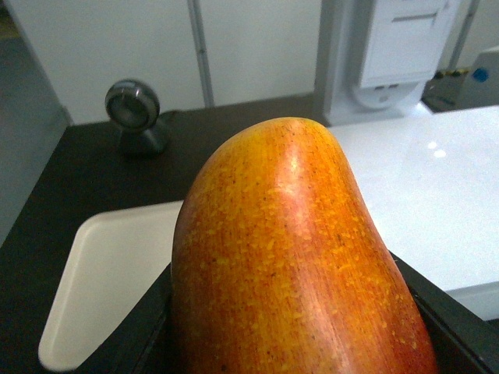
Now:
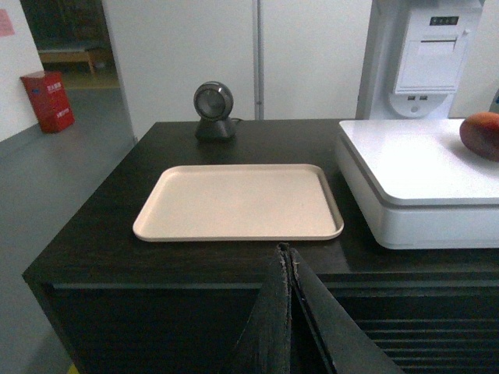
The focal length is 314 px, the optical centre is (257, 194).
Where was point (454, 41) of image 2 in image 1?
[434, 17]
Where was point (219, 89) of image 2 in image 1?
[136, 93]
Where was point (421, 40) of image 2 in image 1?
[392, 19]
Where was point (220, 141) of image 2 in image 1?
[151, 155]
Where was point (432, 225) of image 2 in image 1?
hidden
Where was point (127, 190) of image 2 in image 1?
[33, 264]
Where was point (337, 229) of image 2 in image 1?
hidden
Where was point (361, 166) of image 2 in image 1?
hidden
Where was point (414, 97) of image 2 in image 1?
[382, 86]
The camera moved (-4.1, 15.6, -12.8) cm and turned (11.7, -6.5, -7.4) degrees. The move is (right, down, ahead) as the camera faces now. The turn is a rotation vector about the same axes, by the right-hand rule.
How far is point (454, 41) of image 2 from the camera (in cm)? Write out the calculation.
Same point in image 1: (434, 17)
Lens distortion: small
Corrected for the turn = (434, 17) rotated by (-11.7, 6.5, 7.4) degrees = (484, 109)
Disparity in y = 109 - 41 = 68 px
Pixels from centre = 109 - 194 = -85 px
Depth = (focal length * move down - pixels from centre * move ahead) / disparity = (314 * 15.6 - (-85) * (-12.8)) / 68 = (4898.4 - 1088) / 68 = 3810.4 / 68 = 56.0 cm
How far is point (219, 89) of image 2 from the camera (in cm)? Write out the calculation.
Same point in image 1: (136, 93)
Lens distortion: small
Corrected for the turn = (136, 93) rotated by (-11.7, 6.5, 7.4) degrees = (189, 151)
Disparity in y = 151 - 89 = 62 px
Pixels from centre = 151 - 194 = -43 px
Depth = (focal length * move down - pixels from centre * move ahead) / disparity = (314 * 15.6 - (-43) * (-12.8)) / 62 = (4898.4 - 550.4) / 62 = 4348 / 62 = 70.1 cm
